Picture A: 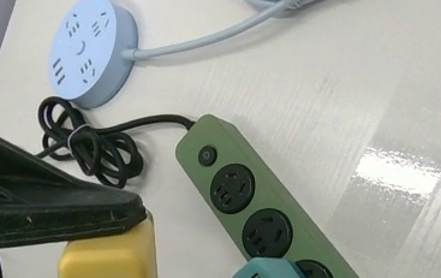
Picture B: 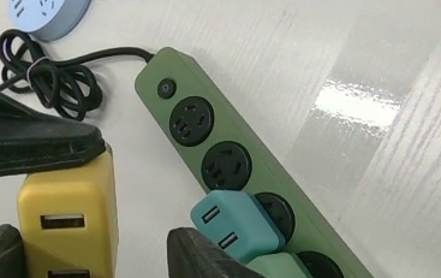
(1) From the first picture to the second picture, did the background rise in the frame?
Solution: yes
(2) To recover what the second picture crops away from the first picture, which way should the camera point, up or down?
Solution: up
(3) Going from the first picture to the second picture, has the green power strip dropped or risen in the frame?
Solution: risen
